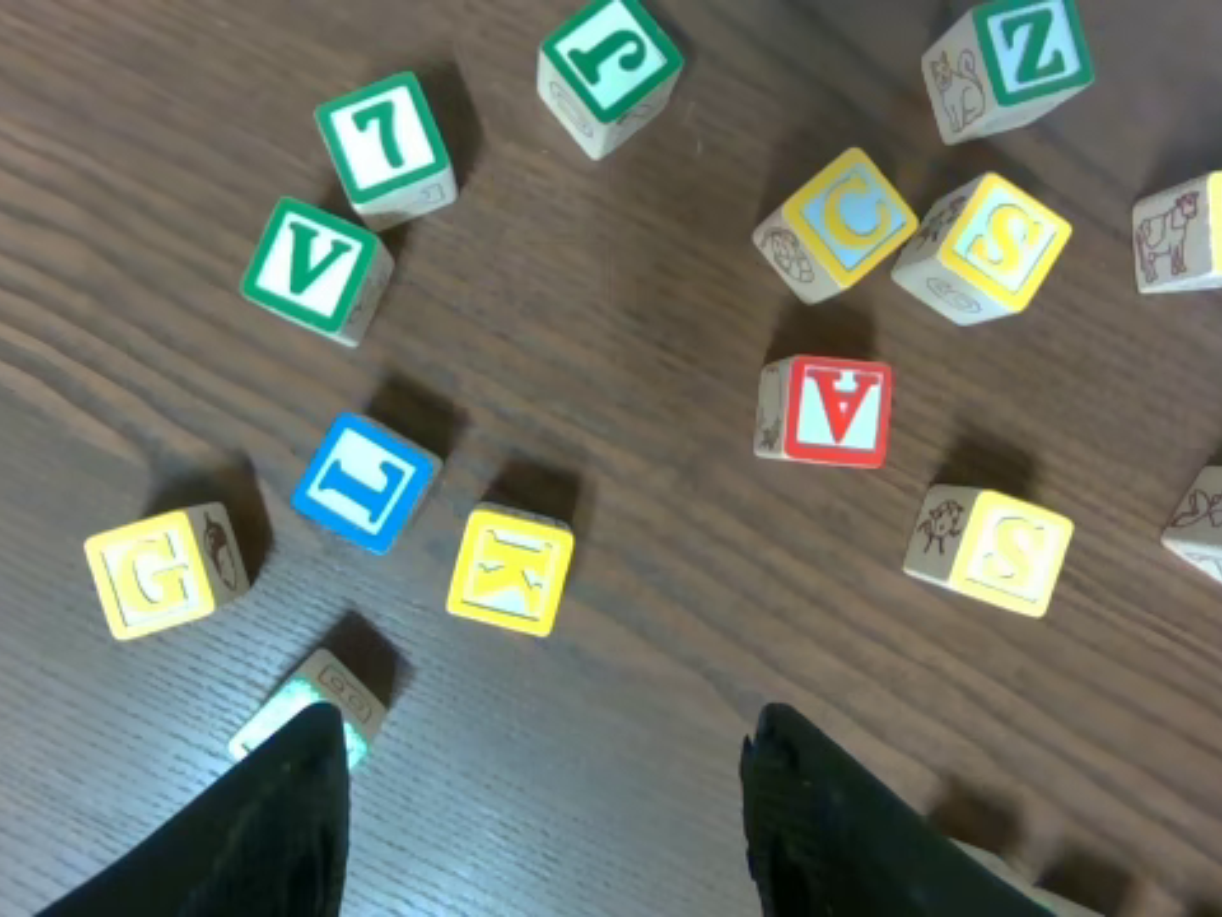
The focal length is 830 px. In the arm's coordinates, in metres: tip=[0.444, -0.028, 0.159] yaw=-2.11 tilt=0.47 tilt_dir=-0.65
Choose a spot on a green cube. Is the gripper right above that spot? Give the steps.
Green cube: pixel (322, 263)
Going straight down, the gripper lands at: (510, 585)
Error right in the image ~ -0.052 m
Error up in the image ~ 0.088 m
Image right, in the arm's axes = (cos(yaw), sin(yaw)) = (cos(-2.11), sin(-2.11)) = (-0.513, -0.858)
Image up, in the arm's axes = (-sin(yaw), cos(yaw)) = (0.858, -0.513)
Move = error right * image right + error up * image up = -0.052 * (-0.513, -0.858) + 0.088 * (0.858, -0.513) = (0.102, -0.001) m
New position = tip + move = (0.444, -0.028) + (0.102, -0.001) = (0.546, -0.029) m
Length of the move = sqrt(0.102**2 + (-0.001)**2) = 0.102 m
Lined up (within 0.02 m)? 0.102 >= 0.02, so no
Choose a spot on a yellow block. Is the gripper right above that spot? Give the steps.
Yellow block: pixel (515, 556)
Going straight down, the gripper lands at: (510, 585)
Error right in the image ~ 0.001 m
Error up in the image ~ 0.008 m
Image right, in the arm's axes = (cos(yaw), sin(yaw)) = (cos(-2.11), sin(-2.11)) = (-0.513, -0.858)
Image up, in the arm's axes = (-sin(yaw), cos(yaw)) = (0.858, -0.513)
Move = error right * image right + error up * image up = 0.001 * (-0.513, -0.858) + 0.008 * (0.858, -0.513) = (0.006, -0.005) m
New position = tip + move = (0.444, -0.028) + (0.006, -0.005) = (0.450, -0.033) m
Length of the move = sqrt(0.006**2 + (-0.005)**2) = 0.008 m
Lined up (within 0.02 m)? 0.008 < 0.02, so yes
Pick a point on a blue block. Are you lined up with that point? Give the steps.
Blue block: pixel (372, 472)
Going straight down, the gripper lands at: (510, 585)
Error right in the image ~ -0.038 m
Error up in the image ~ 0.031 m
Image right, in the arm's axes = (cos(yaw), sin(yaw)) = (cos(-2.11), sin(-2.11)) = (-0.513, -0.858)
Image up, in the arm's axes = (-sin(yaw), cos(yaw)) = (0.858, -0.513)
Move = error right * image right + error up * image up = -0.038 * (-0.513, -0.858) + 0.031 * (0.858, -0.513) = (0.046, 0.017) m
New position = tip + move = (0.444, -0.028) + (0.046, 0.017) = (0.490, -0.011) m
Length of the move = sqrt(0.046**2 + 0.017**2) = 0.049 m
Lined up (within 0.02 m)? 0.049 >= 0.02, so no
